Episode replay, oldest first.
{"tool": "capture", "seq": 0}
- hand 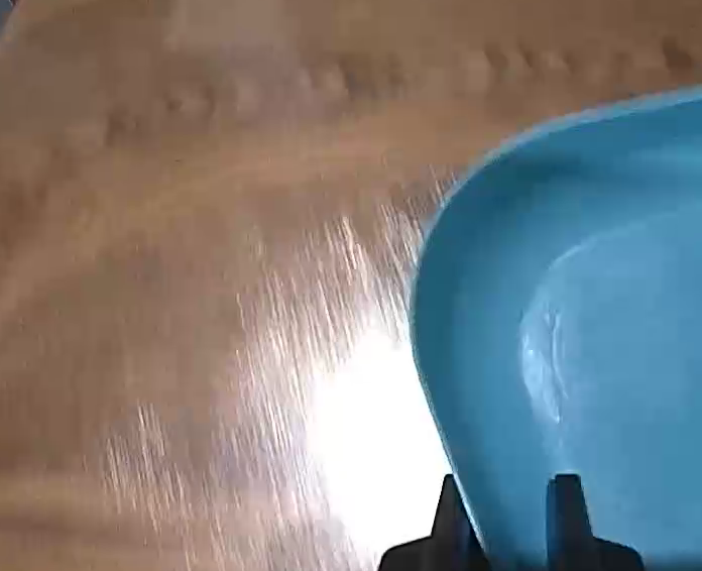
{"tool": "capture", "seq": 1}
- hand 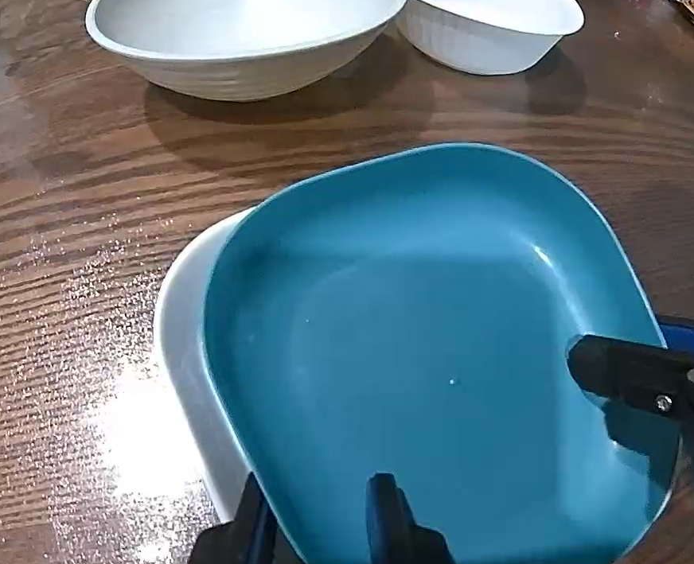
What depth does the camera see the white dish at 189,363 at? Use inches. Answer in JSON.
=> {"estimate_in": 5.1}
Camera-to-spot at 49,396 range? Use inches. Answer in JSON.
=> {"estimate_in": 5.7}
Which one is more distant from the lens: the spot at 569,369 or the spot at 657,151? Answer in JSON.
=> {"estimate": "spot at 657,151"}
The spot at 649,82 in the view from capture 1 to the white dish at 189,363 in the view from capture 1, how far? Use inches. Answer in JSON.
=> {"estimate_in": 13.9}
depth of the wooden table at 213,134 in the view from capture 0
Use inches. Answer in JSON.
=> {"estimate_in": 7.4}
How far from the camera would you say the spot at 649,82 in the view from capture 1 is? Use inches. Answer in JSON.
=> {"estimate_in": 11.3}
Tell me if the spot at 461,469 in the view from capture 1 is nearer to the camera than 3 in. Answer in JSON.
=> {"estimate": false}
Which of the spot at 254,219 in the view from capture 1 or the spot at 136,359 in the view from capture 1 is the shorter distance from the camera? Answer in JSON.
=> {"estimate": "spot at 254,219 in the view from capture 1"}
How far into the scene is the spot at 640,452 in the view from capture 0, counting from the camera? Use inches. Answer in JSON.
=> {"estimate_in": 4.6}
